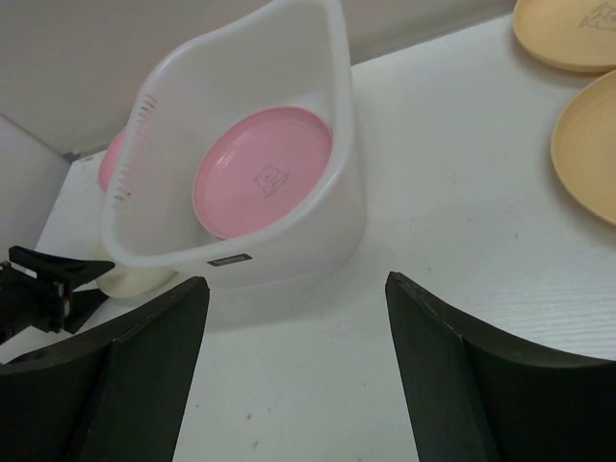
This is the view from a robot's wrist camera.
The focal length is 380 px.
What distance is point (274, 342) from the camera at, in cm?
42.0 centimetres.
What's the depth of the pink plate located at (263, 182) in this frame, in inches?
19.5 inches.
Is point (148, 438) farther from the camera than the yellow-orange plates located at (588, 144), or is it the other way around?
The yellow-orange plates located at (588, 144).
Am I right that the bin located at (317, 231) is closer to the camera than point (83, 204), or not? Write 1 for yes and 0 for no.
1
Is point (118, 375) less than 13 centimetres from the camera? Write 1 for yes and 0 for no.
1
